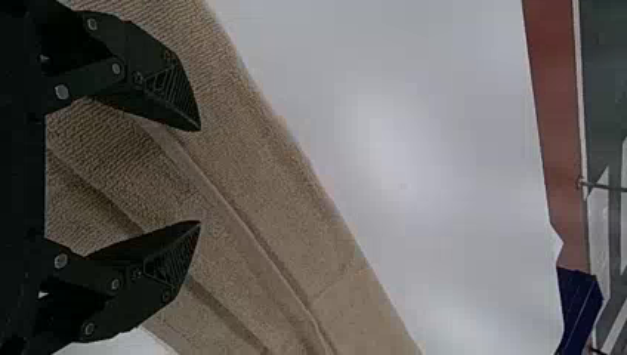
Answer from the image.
For the log: distance between the spot at pixel column 392, row 240 and the spot at pixel column 305, row 107? Report lengths in m. Number only.
0.187
Along the viewing direction, how far away is the spot at pixel column 516, row 53? Report lengths in m. Number only.
0.418
Find the distance between the spot at pixel column 348, row 96 and the spot at pixel column 575, row 200. Report lengths in m. Number only.
3.762
Let me know whether the spot at pixel column 348, row 96 is farther from the camera than 0.2 metres. True or false?
true
does the spot at pixel column 305, row 329 sit closer to the lens than the spot at pixel column 575, row 200 does
True or false?
true
Estimate the distance between the camera and the spot at pixel column 586, row 187. Report lengths in m. Number only.
3.074
Camera-to-spot at pixel column 392, row 240 range? Report lengths in m. Number only.
0.363
what is distance of the spot at pixel column 305, row 107 to the camera
Report lengths in m. Number only.
0.270
